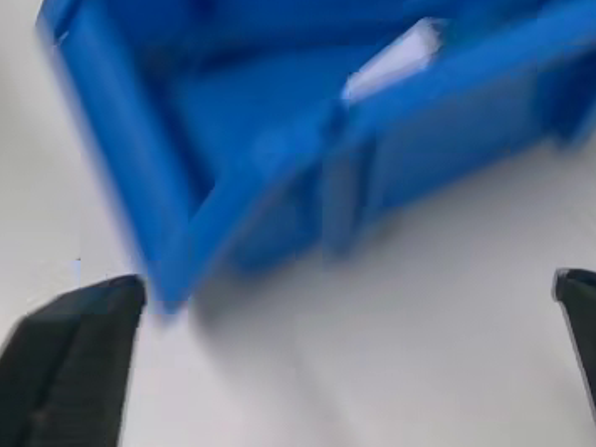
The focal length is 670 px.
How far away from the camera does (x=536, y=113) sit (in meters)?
0.199

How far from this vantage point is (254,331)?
19.9 cm

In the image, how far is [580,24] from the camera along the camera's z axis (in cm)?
15.3

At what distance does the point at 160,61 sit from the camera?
0.789 ft

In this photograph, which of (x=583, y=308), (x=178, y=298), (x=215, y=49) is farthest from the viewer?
(x=215, y=49)

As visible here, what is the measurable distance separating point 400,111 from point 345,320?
75mm

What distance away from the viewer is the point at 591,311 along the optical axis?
0.092 m

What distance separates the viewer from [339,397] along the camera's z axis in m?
0.188

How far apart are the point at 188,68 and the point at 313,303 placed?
10.3cm

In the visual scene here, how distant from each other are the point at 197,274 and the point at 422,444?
77mm

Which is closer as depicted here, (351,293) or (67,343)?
(67,343)

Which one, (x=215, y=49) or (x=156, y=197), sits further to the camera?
(x=215, y=49)

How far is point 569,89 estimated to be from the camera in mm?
195

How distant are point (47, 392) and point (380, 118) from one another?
0.324 ft

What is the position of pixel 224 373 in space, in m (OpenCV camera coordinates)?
(-0.021, 0.044, 0.194)

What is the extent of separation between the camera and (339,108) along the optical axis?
0.478 feet

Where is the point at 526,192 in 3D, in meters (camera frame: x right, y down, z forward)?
(0.073, -0.010, 0.213)
